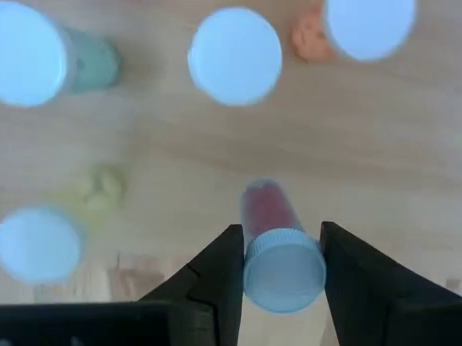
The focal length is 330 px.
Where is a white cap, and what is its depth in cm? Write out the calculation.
Location: (236, 48)
Endpoints: (194, 36), (277, 77)
Size in the image = √((277 - 194)² + (77 - 36)²) = 93 px
Physical size ≈ 2.6 cm
Distance from the camera = focal length × physical size / size in the image = 330 × 2.6 / 93 = 9.2 cm
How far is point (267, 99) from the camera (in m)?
0.15
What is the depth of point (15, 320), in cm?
3.5
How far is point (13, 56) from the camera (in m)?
0.08
